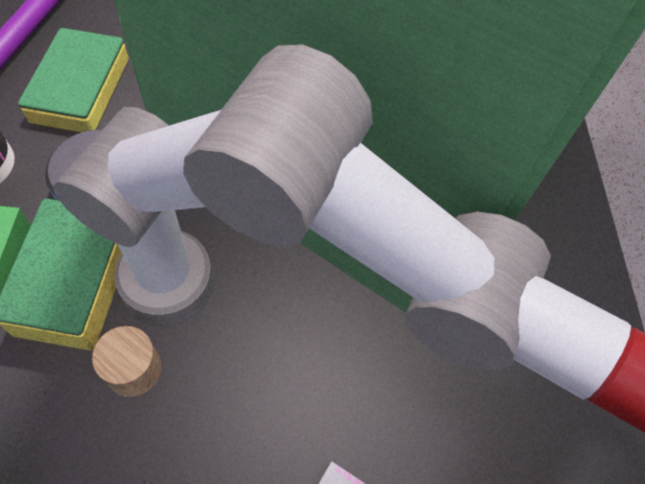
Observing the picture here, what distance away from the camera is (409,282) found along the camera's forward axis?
0.945 feet

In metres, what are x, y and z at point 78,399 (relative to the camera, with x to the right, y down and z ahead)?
(-0.188, 0.121, 0.447)

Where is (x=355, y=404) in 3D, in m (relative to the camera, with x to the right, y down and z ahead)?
(0.025, 0.125, 0.460)

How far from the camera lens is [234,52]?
374 mm

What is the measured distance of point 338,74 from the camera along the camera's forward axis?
24.1 cm

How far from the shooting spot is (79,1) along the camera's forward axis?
655 millimetres

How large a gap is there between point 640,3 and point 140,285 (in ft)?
1.20

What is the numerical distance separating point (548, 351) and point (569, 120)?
111 millimetres

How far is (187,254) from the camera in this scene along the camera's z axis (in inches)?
18.64

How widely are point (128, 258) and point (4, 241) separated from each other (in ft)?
0.46

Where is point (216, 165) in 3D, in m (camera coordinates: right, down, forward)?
(-0.041, -0.029, 0.226)

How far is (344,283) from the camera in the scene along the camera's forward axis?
50.9 centimetres

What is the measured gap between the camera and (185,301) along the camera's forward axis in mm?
455

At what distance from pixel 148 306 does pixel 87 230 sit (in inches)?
3.31

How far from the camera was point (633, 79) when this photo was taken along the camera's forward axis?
1769mm

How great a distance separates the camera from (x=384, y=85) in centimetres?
31.7
